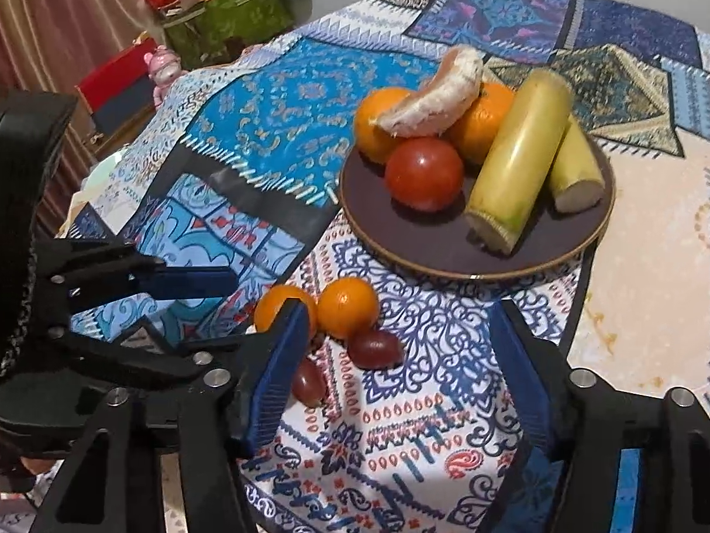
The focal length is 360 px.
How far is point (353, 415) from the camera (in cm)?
15.5
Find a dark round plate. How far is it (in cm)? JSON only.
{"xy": [438, 244], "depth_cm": 21.6}
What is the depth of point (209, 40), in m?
1.196
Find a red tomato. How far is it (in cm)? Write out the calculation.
Location: (425, 168)
Opposite edges: (385, 171), (462, 177)
Apparent size = √((462 − 385)² + (177 − 171)²) = 77 px
Real size ≈ 4.8 cm
Distance = focal length × real size / apparent size = 360 × 4.8 / 77 = 22.4 cm
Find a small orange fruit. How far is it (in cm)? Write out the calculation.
Location: (347, 308)
Opposite edges: (318, 322), (375, 293)
Apparent size = √((375 − 318)² + (322 − 293)²) = 64 px
Real size ≈ 3.3 cm
Distance = focal length × real size / apparent size = 360 × 3.3 / 64 = 18.6 cm
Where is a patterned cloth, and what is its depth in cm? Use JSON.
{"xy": [412, 482], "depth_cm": 12.8}
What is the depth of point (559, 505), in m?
0.042
